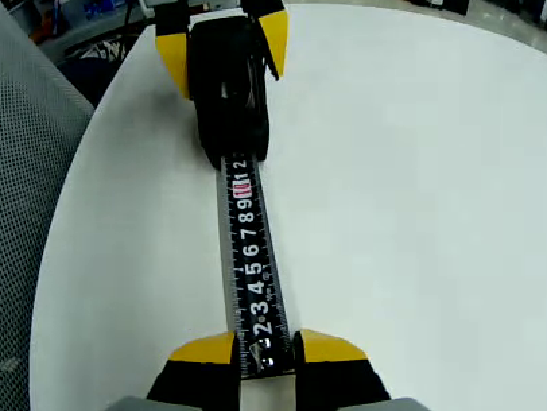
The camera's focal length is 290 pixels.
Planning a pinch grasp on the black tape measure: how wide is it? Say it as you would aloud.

Twenty-one millimetres.

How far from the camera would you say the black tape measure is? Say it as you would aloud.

One hundred twelve millimetres.

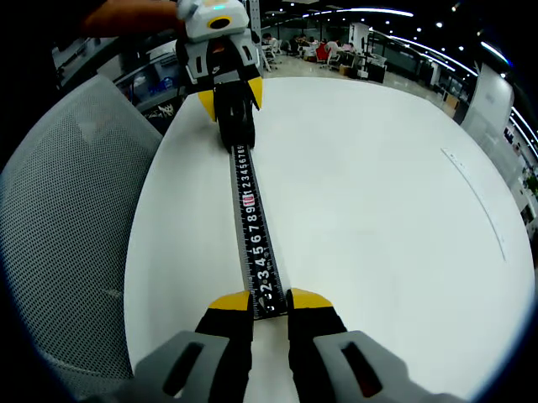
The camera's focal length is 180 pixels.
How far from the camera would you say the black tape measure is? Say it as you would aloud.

One hundred thirty millimetres.

